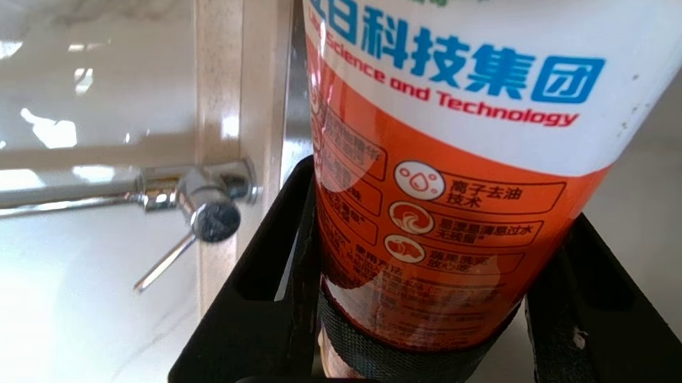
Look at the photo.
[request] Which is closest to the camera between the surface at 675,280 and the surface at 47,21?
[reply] The surface at 675,280.
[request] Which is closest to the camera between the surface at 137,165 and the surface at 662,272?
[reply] The surface at 662,272.
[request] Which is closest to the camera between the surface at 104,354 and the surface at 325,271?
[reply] The surface at 325,271.
